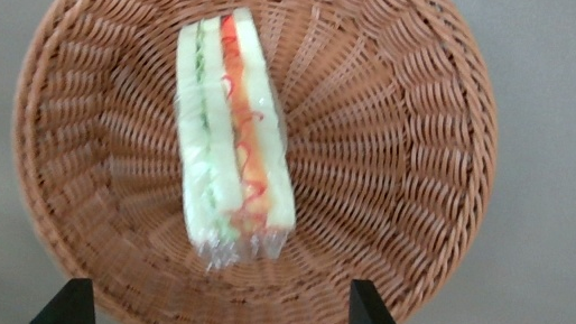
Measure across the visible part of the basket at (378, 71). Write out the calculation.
True span ~ 28.9 cm
Edge pixels: (14, 135), (495, 135)
Apparent span = 495 - 14 = 481 px
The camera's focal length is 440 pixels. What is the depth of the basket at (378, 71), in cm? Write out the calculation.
Distance from the camera = focal length * true span / apparent span = 440 * 28.9 / 481 = 26.4 cm
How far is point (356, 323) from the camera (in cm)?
13.4
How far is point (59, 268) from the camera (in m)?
0.289
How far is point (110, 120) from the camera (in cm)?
30.9
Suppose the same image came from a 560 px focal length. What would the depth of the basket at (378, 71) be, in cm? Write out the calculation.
Distance from the camera = focal length * true span / apparent span = 560 * 28.9 / 481 = 33.6 cm
